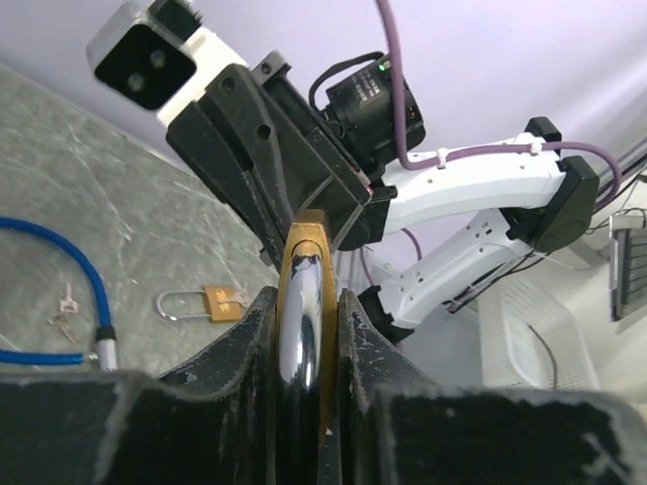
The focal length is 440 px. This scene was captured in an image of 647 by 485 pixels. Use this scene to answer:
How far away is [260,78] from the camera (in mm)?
232

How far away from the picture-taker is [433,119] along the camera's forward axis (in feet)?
2.404

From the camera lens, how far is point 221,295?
24.71 inches

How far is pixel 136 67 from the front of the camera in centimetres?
23.4

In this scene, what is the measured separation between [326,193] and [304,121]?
0.045 meters

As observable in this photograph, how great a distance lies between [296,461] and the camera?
0.298ft

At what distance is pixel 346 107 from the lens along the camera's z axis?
295 mm

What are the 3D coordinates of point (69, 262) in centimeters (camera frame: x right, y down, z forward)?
(-32.0, 2.5, 55.1)

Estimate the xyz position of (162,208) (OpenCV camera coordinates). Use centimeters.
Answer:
(-25.4, -5.3, 69.3)

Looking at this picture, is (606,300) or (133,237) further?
(606,300)

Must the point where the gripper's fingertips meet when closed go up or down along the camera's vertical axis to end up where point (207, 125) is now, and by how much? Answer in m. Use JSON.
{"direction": "up", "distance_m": 0.077}

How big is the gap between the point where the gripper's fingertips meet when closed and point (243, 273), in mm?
563

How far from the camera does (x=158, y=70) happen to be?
0.239 metres

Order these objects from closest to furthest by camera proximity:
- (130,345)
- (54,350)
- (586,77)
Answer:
1. (54,350)
2. (130,345)
3. (586,77)

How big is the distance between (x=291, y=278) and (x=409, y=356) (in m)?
0.723

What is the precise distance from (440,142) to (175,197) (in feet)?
1.510

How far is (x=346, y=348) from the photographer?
0.092m

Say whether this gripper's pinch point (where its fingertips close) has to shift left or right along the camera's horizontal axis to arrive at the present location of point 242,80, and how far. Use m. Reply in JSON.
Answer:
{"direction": "left", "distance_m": 0.037}

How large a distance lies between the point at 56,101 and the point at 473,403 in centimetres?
85.4

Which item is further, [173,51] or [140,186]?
[140,186]

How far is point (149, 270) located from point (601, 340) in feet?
4.260

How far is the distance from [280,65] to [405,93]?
10.1 cm

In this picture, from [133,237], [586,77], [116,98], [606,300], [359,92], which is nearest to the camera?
[359,92]

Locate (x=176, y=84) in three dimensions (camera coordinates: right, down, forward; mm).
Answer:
(-83, -89, 247)

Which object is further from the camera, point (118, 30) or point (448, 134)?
point (448, 134)

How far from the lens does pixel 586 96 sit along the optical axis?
70.9 centimetres

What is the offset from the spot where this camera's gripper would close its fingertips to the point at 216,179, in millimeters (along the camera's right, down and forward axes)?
(-50, -50, 69)
